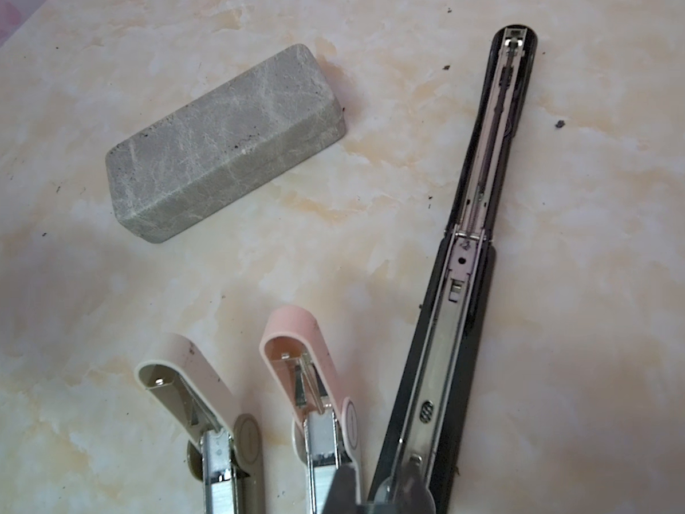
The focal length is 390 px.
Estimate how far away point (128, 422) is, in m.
0.228
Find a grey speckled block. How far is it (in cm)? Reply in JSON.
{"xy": [267, 118], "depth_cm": 24.9}
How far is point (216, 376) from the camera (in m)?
0.184
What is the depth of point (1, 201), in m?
0.326
